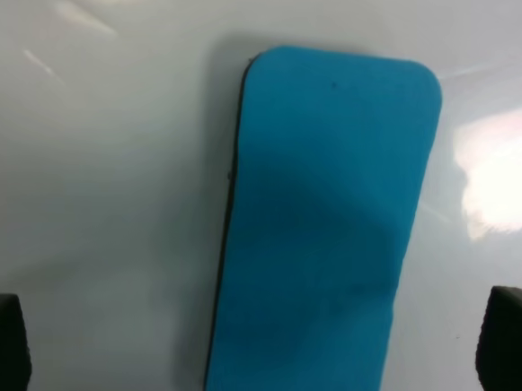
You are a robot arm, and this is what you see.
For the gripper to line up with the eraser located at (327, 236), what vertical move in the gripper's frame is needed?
15 millimeters up
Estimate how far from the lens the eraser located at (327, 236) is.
approximately 139 millimeters
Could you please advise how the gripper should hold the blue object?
Grip it gently and evenly by its two long sides, keeping it level as it is lifted.
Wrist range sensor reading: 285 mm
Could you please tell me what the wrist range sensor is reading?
The wrist range sensor is reading 285 mm.
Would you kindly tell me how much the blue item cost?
Sorry, the photo can't show its price.
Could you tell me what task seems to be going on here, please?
The gripper seems to be positioned over a blue rounded block, perhaps to pick it up or put it down.
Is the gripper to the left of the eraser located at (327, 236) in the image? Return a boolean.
true
